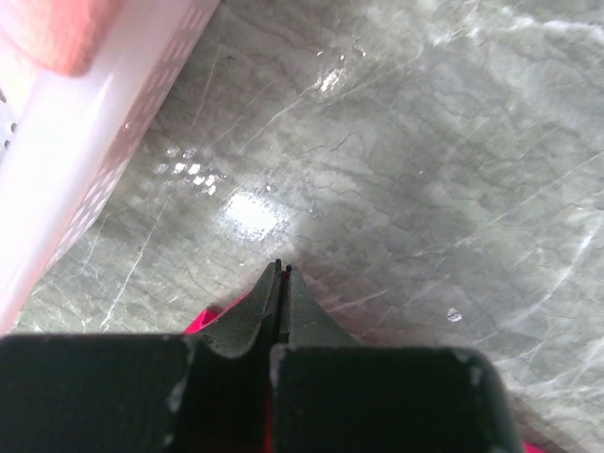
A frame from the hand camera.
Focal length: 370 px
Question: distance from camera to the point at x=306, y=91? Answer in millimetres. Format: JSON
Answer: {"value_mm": 150}

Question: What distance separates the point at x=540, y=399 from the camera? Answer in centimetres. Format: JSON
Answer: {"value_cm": 17.9}

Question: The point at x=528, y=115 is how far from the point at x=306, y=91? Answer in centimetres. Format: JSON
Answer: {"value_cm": 8.8}

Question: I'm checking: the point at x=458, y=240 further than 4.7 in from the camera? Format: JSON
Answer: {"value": true}

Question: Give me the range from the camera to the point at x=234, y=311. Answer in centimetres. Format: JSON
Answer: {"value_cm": 9.5}

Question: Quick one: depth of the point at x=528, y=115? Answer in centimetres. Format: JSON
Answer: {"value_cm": 14.2}

